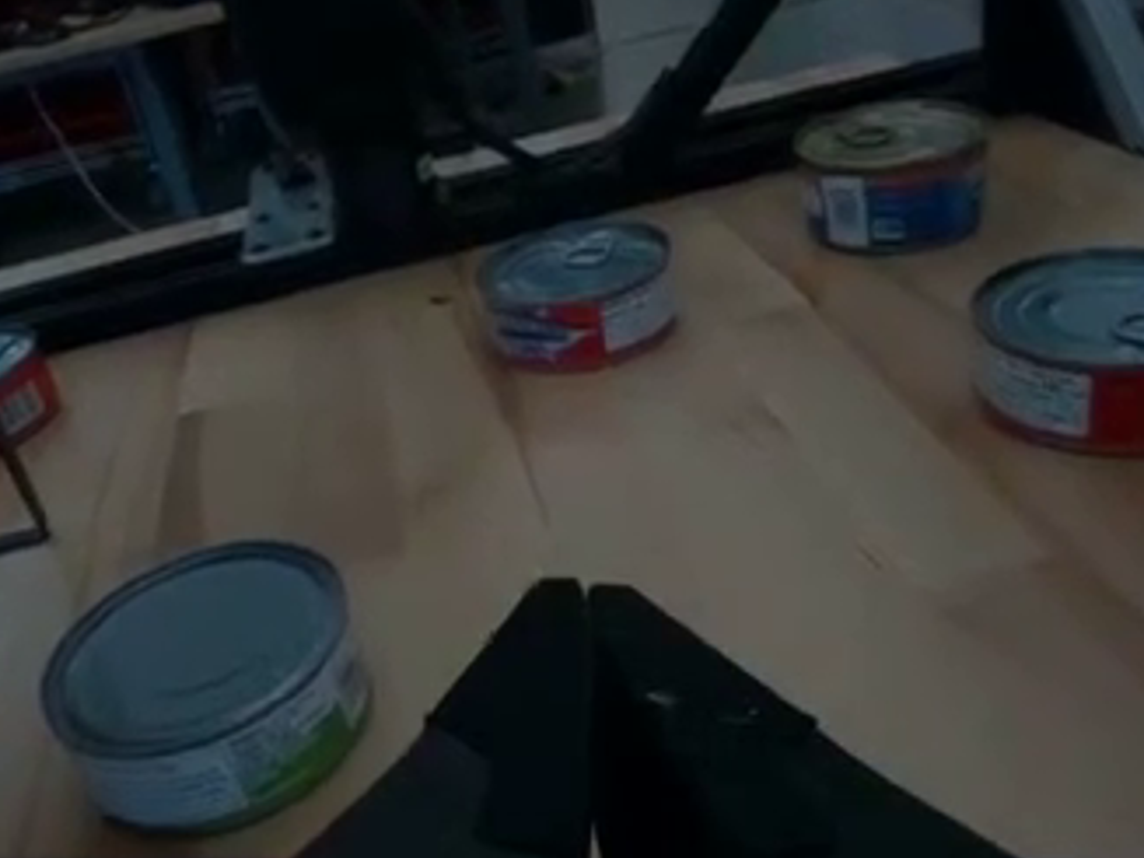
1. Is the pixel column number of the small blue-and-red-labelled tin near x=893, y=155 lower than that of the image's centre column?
No.
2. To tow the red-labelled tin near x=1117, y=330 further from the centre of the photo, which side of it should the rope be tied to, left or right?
Right.
